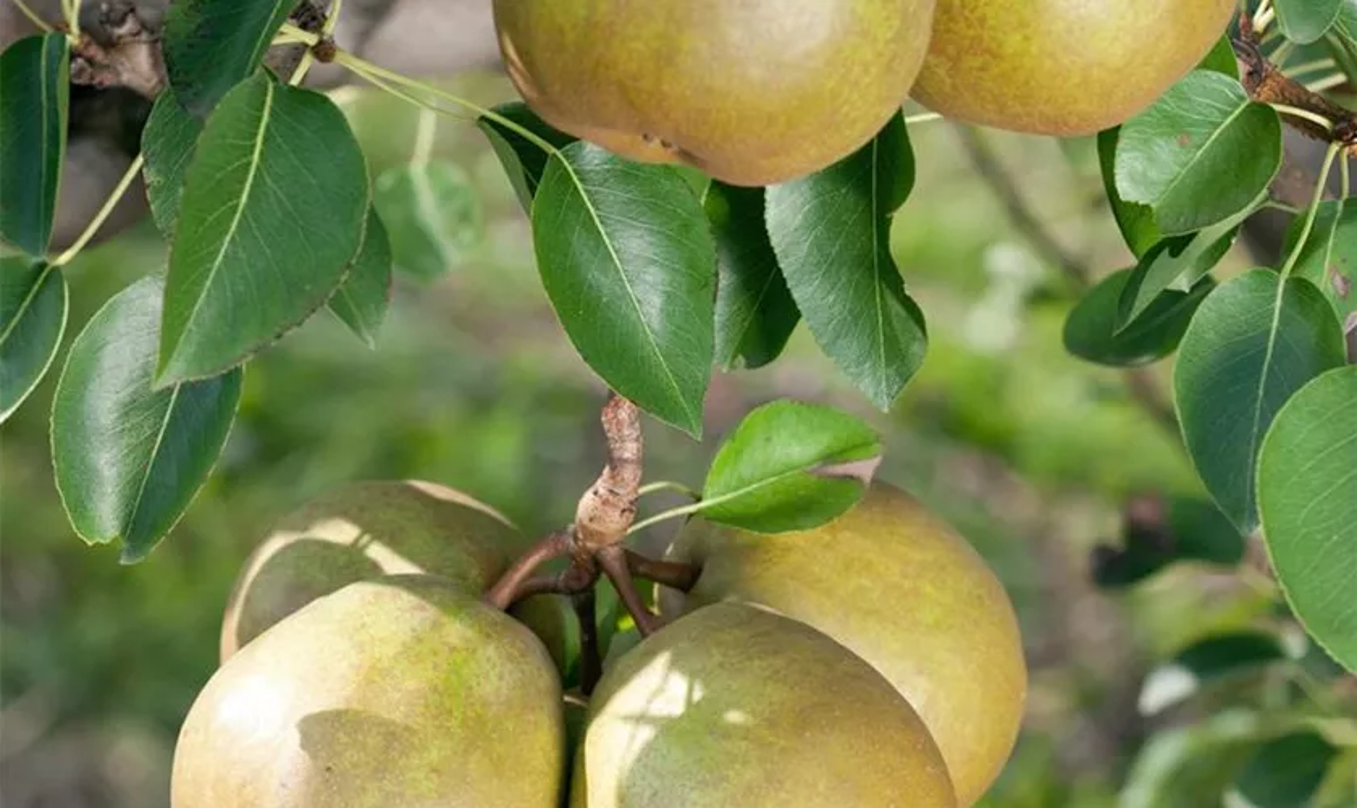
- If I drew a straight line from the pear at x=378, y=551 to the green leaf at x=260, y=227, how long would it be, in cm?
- approx. 16.1 cm
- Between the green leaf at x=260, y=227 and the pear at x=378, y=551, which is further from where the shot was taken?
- the pear
